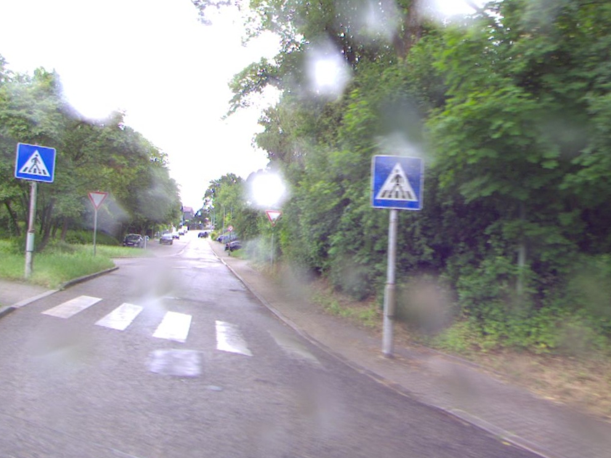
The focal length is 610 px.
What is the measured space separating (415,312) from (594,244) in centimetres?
388

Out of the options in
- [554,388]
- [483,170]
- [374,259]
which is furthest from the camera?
[374,259]

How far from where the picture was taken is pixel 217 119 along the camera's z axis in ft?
99.3

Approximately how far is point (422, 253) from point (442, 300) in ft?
3.76

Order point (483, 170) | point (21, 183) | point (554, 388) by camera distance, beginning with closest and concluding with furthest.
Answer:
point (554, 388) → point (483, 170) → point (21, 183)

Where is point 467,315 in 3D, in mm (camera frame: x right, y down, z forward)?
(3054, 1564, 11097)

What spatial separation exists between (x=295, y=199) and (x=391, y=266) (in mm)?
8915

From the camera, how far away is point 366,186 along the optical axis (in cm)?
1203

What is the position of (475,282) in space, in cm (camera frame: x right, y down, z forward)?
(299, 90, 1043)

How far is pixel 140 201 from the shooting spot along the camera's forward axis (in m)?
68.1

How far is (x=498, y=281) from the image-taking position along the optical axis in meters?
9.99

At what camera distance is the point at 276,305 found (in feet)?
56.5

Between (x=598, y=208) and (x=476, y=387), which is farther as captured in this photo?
(x=598, y=208)

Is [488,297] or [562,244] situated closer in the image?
[562,244]

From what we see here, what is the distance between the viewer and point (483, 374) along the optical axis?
28.3 ft

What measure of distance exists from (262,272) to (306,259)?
11978 millimetres

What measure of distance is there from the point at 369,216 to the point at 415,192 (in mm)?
1925

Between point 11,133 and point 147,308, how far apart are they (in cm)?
688

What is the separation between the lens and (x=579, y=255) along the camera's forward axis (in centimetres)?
945

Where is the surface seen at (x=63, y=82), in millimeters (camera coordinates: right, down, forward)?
(-7166, -4162, 19222)

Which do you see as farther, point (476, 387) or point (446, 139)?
point (446, 139)

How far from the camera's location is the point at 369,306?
14.4m

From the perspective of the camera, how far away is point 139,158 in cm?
2078
